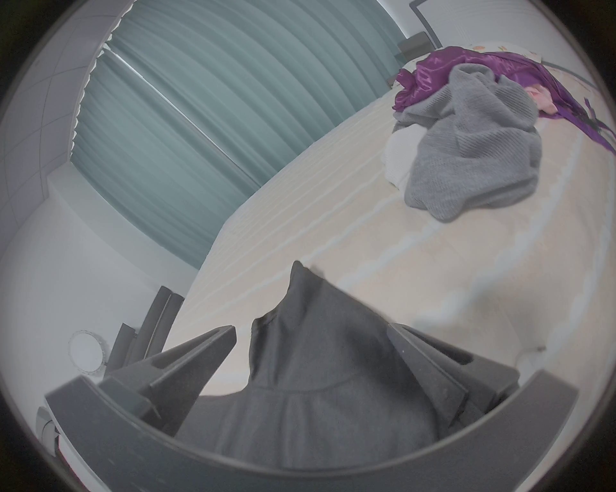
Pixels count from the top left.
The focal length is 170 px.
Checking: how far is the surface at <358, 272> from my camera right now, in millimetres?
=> 185
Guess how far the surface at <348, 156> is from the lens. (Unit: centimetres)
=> 41.7
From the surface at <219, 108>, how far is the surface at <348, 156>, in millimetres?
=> 1126
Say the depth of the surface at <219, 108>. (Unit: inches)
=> 34.3
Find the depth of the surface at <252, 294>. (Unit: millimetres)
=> 305
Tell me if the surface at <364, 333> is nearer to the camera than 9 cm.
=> no
